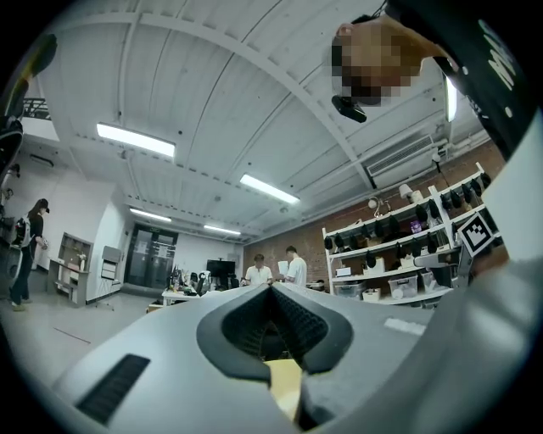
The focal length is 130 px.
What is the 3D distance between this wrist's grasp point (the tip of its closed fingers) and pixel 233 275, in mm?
4273

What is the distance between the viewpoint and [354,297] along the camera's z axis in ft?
5.66

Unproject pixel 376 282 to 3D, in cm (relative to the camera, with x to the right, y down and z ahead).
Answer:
(197.1, 117.2, 184.7)

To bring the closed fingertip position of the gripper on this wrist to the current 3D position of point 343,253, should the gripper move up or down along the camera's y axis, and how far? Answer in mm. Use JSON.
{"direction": "down", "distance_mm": 547}

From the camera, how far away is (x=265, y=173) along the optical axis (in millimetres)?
2341

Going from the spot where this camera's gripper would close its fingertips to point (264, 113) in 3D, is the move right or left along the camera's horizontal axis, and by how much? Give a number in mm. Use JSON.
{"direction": "left", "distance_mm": 82}

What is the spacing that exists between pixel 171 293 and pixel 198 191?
221.4 cm

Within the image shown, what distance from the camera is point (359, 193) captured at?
9.230ft

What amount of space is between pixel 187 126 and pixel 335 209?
11.187 ft

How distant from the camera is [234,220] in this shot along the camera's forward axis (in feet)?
14.40

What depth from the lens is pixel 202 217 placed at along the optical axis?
13.251ft

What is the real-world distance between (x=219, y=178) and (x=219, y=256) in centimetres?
372.7

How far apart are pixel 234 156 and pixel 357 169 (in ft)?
6.94

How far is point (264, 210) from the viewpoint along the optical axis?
3760 mm

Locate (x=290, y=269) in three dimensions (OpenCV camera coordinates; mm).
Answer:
(361, 893, 2181)

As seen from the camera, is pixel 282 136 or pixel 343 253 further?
pixel 343 253

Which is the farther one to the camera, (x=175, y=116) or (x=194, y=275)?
(x=194, y=275)

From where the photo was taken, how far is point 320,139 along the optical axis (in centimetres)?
166.3

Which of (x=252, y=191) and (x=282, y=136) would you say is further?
(x=252, y=191)

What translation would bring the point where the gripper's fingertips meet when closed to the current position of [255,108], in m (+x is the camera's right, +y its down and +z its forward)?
(-0.183, -1.413, 1.153)

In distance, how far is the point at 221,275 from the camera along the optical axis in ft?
15.98

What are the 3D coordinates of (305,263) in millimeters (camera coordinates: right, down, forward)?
(652, 816, 2299)

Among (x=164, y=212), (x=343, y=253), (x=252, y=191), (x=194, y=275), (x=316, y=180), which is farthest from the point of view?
(x=194, y=275)

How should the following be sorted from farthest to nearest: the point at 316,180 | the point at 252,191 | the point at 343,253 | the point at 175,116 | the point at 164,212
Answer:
the point at 164,212
the point at 252,191
the point at 316,180
the point at 343,253
the point at 175,116

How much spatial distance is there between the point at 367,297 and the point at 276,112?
293.7cm

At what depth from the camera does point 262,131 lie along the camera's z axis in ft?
5.16

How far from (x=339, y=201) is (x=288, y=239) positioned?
1981mm
